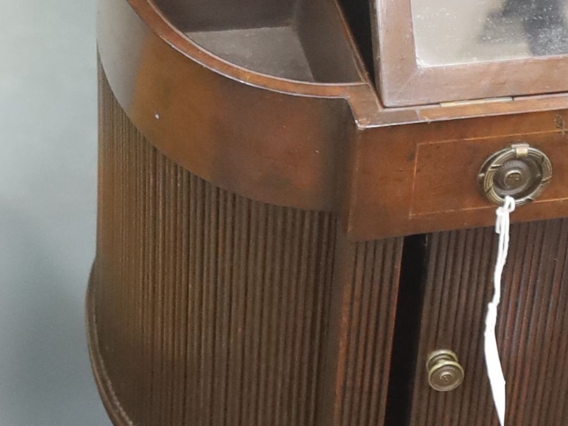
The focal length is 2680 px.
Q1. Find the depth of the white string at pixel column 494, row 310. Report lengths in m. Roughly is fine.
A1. Somewhere near 1.7 m.

